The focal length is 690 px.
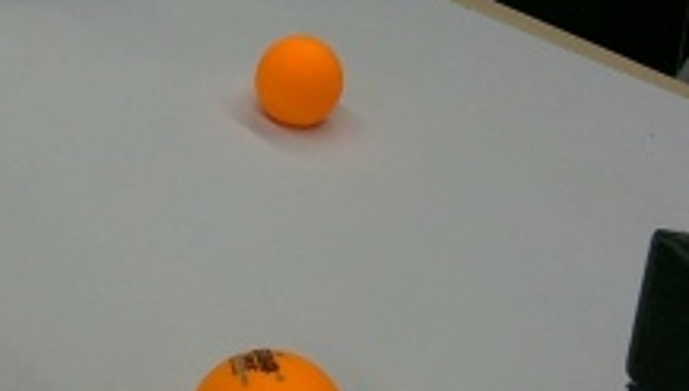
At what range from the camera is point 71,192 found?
0.245m

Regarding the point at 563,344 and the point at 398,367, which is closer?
the point at 398,367

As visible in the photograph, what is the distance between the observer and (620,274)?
0.936 ft

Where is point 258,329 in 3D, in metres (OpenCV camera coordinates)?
(-0.027, 0.042, 0.216)

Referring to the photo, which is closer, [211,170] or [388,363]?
[388,363]

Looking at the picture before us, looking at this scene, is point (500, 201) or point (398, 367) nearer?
point (398, 367)

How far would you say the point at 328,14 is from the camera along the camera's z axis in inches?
17.16

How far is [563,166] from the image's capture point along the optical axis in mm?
345

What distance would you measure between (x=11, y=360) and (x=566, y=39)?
469mm

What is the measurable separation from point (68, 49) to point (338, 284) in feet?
0.627

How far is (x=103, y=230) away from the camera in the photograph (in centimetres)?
23.3

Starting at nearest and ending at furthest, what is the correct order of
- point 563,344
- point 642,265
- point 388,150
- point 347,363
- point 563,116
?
1. point 347,363
2. point 563,344
3. point 642,265
4. point 388,150
5. point 563,116

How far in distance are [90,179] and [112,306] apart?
0.066 metres

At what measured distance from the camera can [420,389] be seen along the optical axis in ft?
0.700

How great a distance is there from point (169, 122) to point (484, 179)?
0.141m

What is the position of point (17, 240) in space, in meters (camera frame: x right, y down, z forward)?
(-0.110, 0.015, 0.219)

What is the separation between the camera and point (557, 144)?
0.361 metres

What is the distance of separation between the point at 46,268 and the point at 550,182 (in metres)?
0.224

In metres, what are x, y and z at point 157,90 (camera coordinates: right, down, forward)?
(-0.088, -0.049, 0.317)

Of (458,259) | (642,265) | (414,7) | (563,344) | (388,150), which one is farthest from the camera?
(414,7)

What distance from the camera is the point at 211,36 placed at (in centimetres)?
37.7

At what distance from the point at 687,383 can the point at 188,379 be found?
0.139m

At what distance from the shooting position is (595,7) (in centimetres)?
168.2
